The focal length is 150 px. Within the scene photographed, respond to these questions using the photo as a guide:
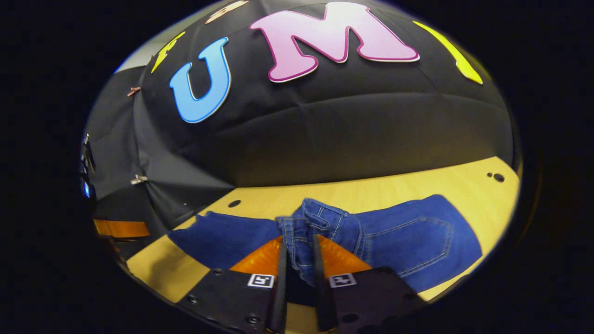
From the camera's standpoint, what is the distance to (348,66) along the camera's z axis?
0.22 m

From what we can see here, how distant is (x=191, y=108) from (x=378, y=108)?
0.56 m

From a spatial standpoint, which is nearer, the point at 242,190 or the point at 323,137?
the point at 323,137

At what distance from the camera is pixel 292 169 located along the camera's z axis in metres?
0.43

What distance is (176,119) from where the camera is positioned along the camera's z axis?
435 mm

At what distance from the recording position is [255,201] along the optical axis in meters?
0.45

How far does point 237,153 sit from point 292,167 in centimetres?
19.0

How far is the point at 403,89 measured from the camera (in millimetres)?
212

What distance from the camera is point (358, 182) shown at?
1.240 feet

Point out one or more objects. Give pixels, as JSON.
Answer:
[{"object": "legs", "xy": [222, 236]}]

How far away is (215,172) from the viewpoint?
56.0cm

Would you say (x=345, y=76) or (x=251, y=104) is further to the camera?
(x=251, y=104)

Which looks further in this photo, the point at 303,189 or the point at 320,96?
the point at 303,189

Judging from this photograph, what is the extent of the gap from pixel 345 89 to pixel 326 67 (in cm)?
7.0

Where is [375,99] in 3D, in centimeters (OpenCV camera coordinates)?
(16.5, -17.2, 24.9)

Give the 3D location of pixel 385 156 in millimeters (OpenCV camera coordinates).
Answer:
(216, -40, 318)

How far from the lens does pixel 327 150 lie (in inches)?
14.19

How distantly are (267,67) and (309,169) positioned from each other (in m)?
0.33
